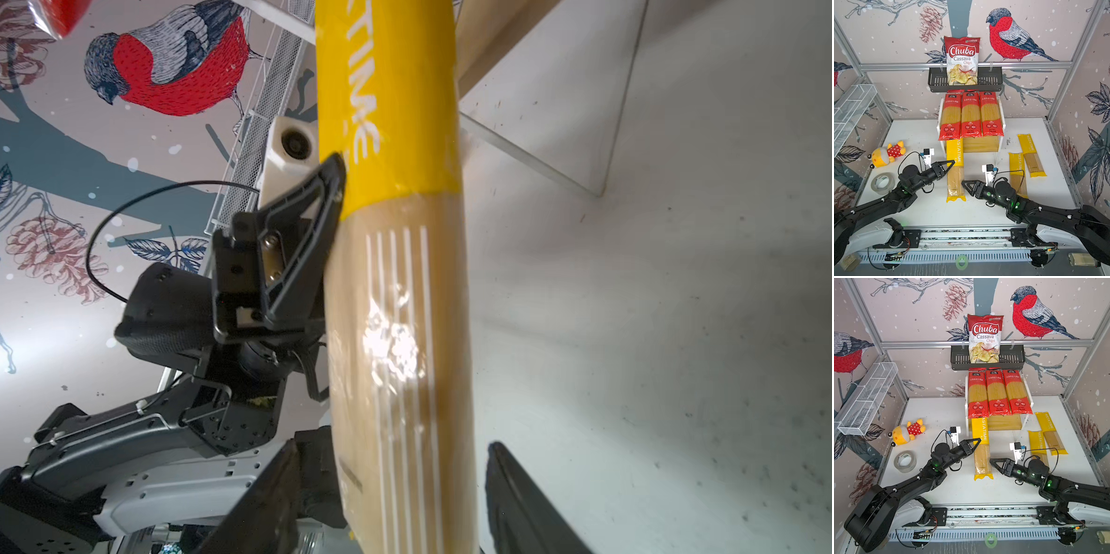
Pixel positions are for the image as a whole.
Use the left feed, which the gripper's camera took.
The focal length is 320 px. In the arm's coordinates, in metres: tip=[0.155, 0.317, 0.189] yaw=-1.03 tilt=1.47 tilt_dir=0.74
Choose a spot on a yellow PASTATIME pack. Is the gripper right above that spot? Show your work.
Yellow PASTATIME pack: pixel (392, 292)
Going straight down, the gripper lands at: (736, 534)
Offset right in the picture ≈ 0.028 m, ignoring height (the point only appears left of the landing spot because of the viewpoint)
Offset up in the picture ≈ 0.035 m
Picture right, in the arm's axes = (cos(yaw), sin(yaw)) = (cos(-1.03), sin(-1.03)) = (0.515, -0.857)
Picture up, in the arm's axes = (-sin(yaw), cos(yaw)) = (0.857, 0.515)
Move = offset right × picture right + offset up × picture up = 0.028 × (0.515, -0.857) + 0.035 × (0.857, 0.515) = (0.044, -0.006) m
New position = tip + move = (0.155, 0.317) + (0.044, -0.006) = (0.199, 0.311) m
Distance to move = √(0.044² + (-0.006)²) = 0.044 m
Lined up (within 0.02 m)? 0.044 ≥ 0.02, so no
